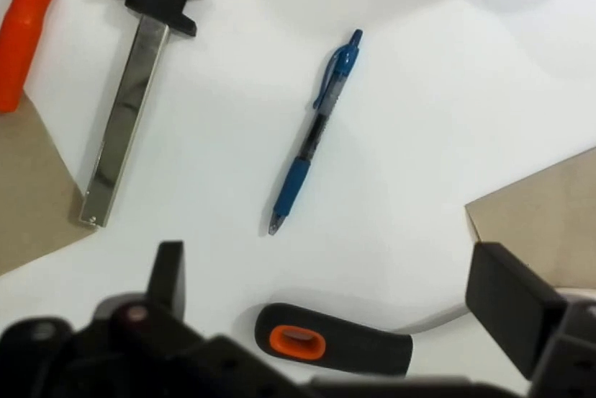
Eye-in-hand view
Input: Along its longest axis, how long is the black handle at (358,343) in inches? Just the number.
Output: 4.1
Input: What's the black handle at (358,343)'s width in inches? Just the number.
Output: 1.3
